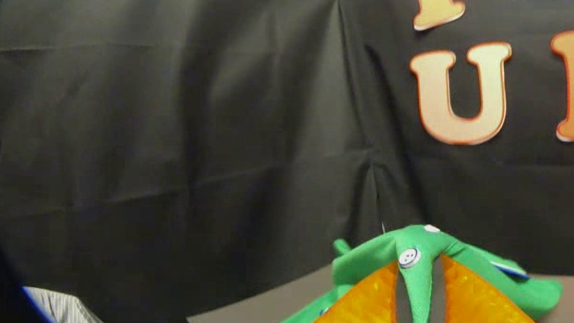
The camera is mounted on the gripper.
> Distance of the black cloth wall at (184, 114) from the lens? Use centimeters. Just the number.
68.4
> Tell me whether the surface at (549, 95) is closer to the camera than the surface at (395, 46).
Yes.
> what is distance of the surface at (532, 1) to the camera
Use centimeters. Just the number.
49.6
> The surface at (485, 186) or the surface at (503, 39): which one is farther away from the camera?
surface at (485, 186)
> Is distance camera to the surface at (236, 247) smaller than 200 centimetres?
Yes.
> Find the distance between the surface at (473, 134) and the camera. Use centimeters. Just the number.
72.2
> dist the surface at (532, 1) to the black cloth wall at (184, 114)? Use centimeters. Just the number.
95.3
